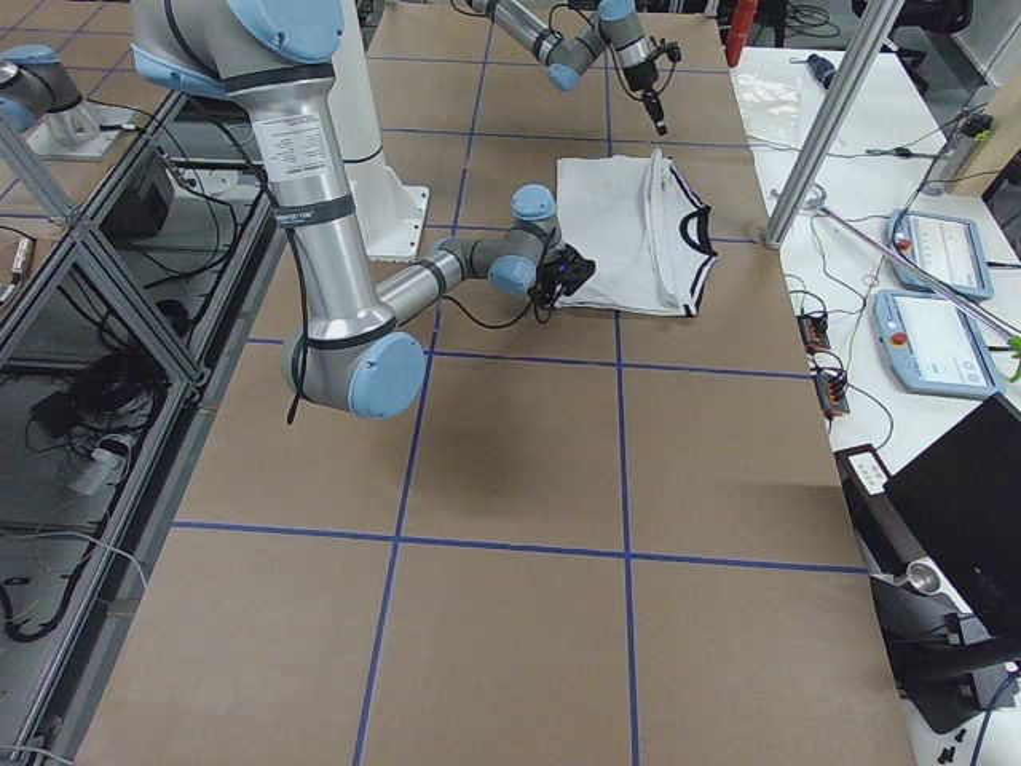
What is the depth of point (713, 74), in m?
1.931
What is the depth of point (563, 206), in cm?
150.7
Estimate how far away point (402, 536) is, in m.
1.028
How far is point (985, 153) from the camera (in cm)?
161.8
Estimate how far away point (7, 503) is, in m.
1.840
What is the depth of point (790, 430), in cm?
115.4
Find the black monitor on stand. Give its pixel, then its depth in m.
(948, 619), 0.993 m
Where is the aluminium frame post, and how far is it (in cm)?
(876, 27), 101.2 cm
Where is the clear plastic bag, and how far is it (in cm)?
(776, 109), 196.9 cm
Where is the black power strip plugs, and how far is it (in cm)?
(831, 388), 128.9 cm
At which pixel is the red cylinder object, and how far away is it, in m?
(741, 26), 2.016 m
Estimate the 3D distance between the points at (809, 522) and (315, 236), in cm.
93.9
